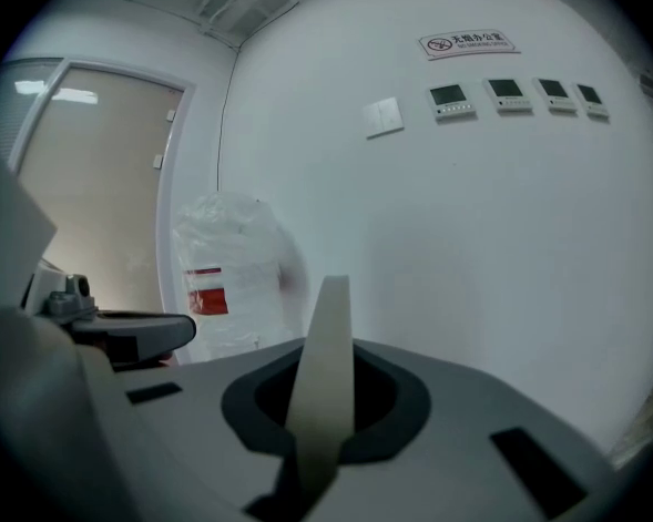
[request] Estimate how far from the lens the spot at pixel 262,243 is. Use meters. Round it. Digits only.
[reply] 0.35
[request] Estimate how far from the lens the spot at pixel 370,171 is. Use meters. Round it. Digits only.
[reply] 0.32
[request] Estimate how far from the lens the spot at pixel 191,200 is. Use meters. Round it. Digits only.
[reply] 0.74
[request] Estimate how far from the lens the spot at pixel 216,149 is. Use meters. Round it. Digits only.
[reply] 0.74
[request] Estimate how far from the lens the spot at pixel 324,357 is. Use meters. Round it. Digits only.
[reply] 0.07
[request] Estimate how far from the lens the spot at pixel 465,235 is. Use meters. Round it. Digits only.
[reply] 0.24
